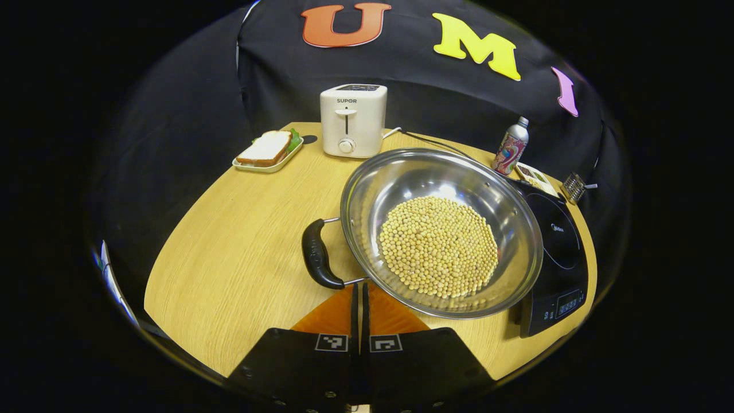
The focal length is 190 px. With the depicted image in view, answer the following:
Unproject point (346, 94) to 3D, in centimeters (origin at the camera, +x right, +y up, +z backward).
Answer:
(-3.5, 22.9, -26.1)

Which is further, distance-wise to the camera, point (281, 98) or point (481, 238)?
point (281, 98)

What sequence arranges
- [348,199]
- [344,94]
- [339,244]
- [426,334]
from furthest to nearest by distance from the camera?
[344,94]
[339,244]
[348,199]
[426,334]

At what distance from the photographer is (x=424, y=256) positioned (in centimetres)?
21.1

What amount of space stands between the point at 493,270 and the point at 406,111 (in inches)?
23.33

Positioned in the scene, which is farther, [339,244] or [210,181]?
[210,181]

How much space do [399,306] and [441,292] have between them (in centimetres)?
10.1

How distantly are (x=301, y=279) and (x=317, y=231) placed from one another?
7.6 cm

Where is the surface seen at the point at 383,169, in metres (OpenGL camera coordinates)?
(0.024, 0.064, -0.251)

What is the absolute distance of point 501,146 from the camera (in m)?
0.35

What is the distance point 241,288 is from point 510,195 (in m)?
0.41

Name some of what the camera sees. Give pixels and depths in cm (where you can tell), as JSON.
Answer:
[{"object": "cooktop", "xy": [559, 252]}, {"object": "wooden table", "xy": [229, 258], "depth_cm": 19.3}, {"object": "sandwich", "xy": [266, 151], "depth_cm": 32.0}, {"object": "pot", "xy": [441, 230], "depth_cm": 23.9}]

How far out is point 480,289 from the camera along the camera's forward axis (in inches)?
6.79

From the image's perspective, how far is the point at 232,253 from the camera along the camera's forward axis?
0.20 m

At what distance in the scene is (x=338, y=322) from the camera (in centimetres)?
8.9

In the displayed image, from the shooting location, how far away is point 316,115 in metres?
0.56

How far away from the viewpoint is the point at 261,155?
1.022 feet

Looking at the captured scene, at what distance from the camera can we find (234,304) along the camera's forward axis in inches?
5.91
